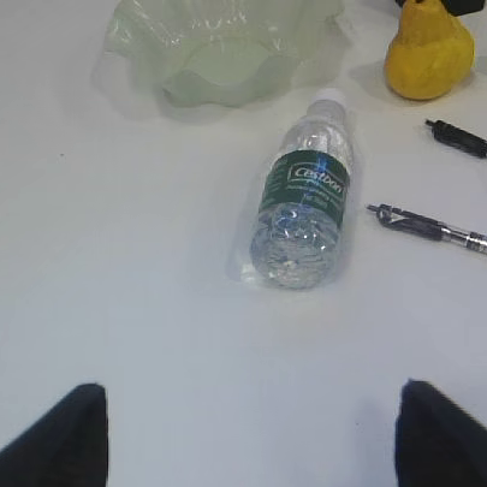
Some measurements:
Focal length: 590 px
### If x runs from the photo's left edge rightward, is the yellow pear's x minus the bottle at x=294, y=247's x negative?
No

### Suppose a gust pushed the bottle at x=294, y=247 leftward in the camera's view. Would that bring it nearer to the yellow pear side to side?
No

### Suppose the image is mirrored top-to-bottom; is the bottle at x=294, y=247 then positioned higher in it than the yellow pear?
Yes

